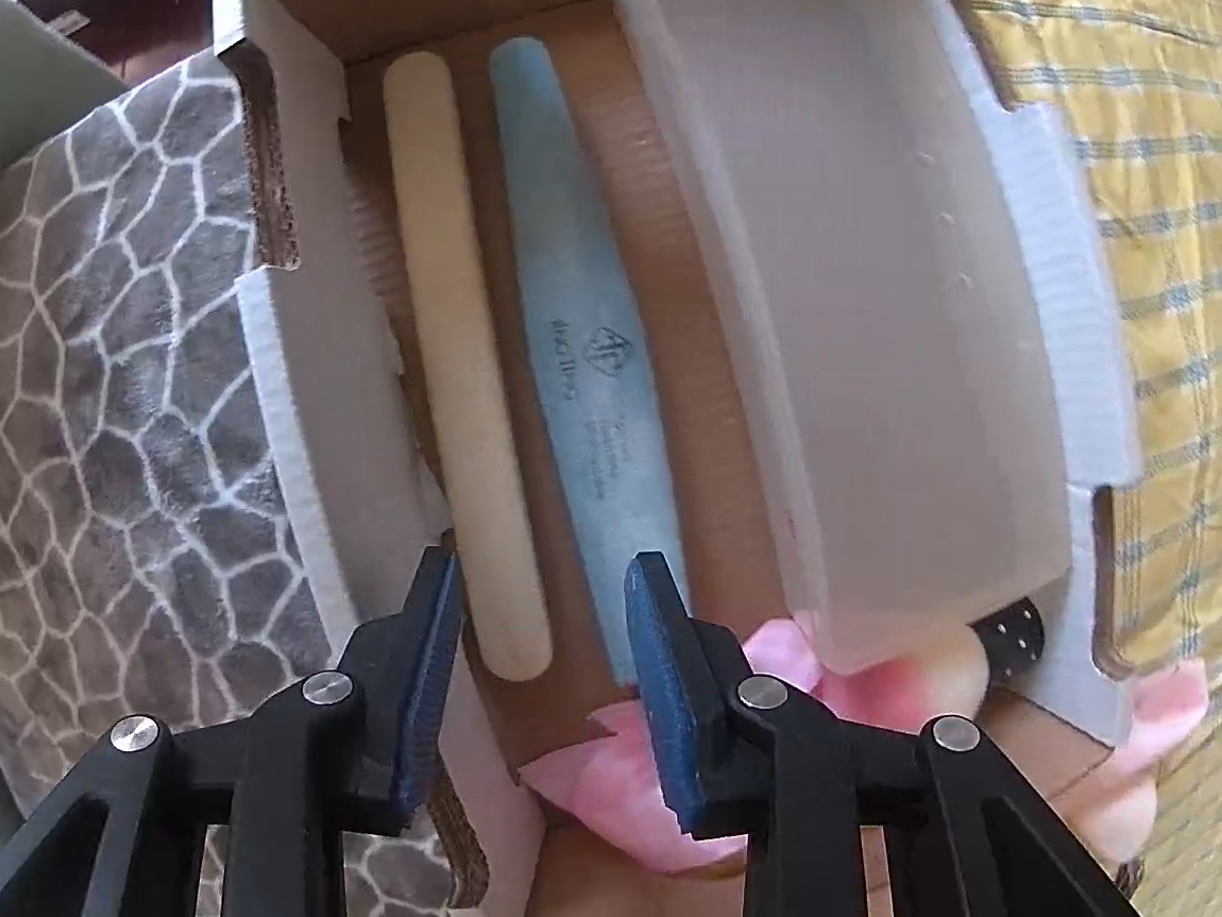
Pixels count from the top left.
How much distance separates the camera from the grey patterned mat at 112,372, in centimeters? The grey patterned mat at 112,372 sits 19.0 cm from the camera.
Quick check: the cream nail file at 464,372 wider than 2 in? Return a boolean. false
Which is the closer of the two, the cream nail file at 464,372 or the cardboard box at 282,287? Checking the cream nail file at 464,372 against the cardboard box at 282,287, the one with less depth is the cardboard box.
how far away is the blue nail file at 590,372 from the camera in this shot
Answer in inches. The estimated depth of the blue nail file at 590,372 from the camera is 6.3 in.
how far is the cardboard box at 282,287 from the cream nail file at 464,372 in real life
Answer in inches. Measured point to point, the cream nail file at 464,372 and the cardboard box at 282,287 are 2.3 in apart.
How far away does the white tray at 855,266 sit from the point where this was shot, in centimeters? The distance between the lens and the white tray at 855,266 is 13.0 cm.
